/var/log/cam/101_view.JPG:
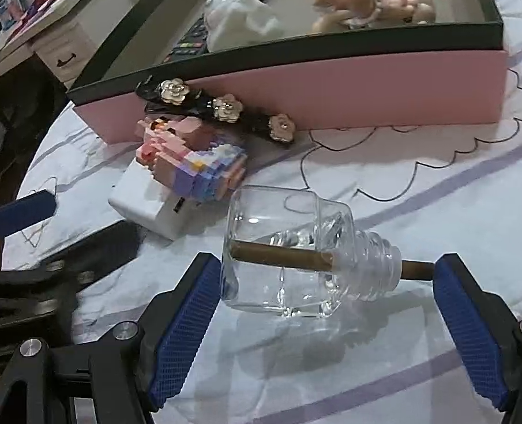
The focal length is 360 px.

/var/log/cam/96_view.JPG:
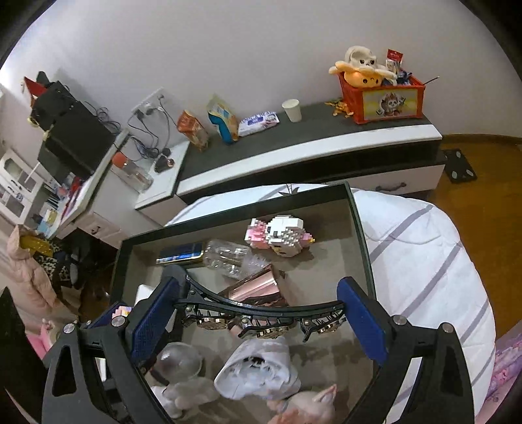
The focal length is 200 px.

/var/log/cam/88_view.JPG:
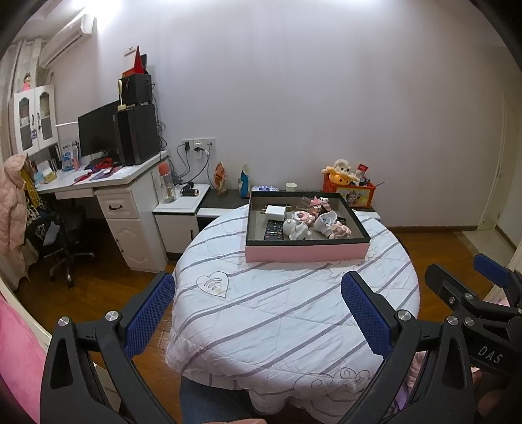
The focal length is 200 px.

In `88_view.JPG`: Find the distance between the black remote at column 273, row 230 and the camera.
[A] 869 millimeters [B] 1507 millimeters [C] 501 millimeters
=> C
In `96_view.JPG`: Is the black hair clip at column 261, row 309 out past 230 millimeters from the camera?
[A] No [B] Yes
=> A
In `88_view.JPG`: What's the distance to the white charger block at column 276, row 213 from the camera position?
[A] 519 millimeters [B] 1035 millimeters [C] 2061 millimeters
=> A
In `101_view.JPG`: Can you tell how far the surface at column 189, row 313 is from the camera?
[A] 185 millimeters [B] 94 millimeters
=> B
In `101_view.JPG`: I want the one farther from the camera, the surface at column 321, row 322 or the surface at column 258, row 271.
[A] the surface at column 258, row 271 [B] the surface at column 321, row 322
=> B
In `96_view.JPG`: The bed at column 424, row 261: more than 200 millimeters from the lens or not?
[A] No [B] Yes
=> A
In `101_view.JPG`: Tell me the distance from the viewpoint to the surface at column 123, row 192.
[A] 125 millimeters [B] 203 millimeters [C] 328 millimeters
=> B
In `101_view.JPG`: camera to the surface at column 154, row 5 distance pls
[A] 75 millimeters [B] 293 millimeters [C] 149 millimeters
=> B
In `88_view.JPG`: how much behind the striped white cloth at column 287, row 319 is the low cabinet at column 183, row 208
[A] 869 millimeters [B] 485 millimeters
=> A
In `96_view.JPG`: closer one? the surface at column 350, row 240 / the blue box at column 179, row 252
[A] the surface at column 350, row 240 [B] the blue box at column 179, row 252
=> A
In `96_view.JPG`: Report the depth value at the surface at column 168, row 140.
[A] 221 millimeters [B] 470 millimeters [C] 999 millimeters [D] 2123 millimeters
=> C
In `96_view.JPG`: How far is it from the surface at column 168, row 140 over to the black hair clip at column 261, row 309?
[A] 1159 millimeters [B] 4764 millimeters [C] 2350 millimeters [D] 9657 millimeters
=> A
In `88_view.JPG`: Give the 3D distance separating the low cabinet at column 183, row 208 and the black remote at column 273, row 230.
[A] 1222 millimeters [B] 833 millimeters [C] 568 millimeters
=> B
